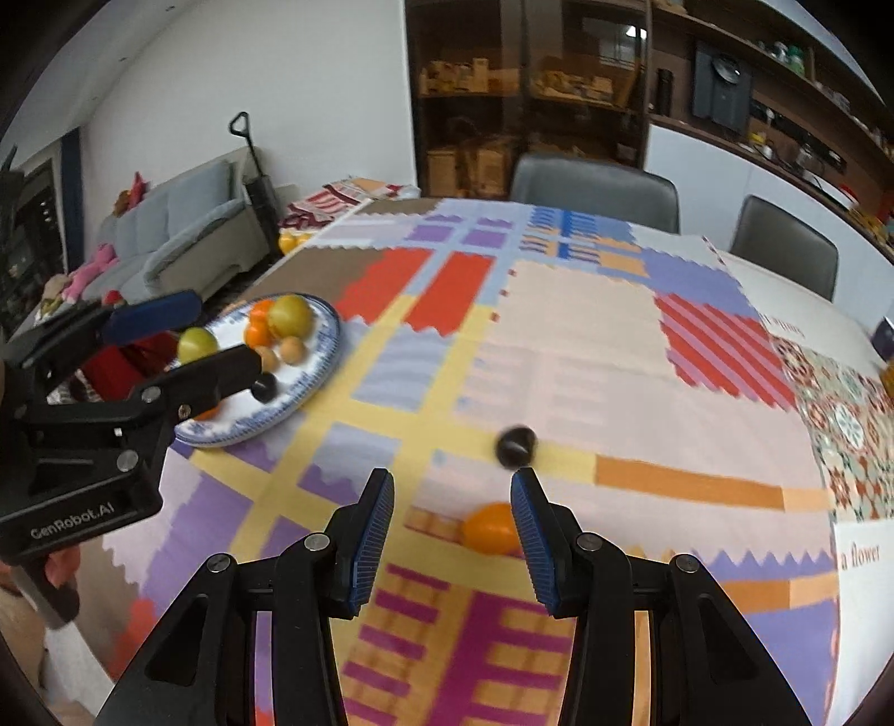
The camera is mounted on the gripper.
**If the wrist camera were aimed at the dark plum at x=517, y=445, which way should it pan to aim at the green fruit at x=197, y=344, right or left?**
left

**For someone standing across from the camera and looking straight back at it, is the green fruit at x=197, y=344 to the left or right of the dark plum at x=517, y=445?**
right

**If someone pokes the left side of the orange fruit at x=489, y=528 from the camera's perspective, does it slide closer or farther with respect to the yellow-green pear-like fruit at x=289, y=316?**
farther

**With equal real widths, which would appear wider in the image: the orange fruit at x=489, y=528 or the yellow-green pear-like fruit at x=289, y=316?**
the orange fruit

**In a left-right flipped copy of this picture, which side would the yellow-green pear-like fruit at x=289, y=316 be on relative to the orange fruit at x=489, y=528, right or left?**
right

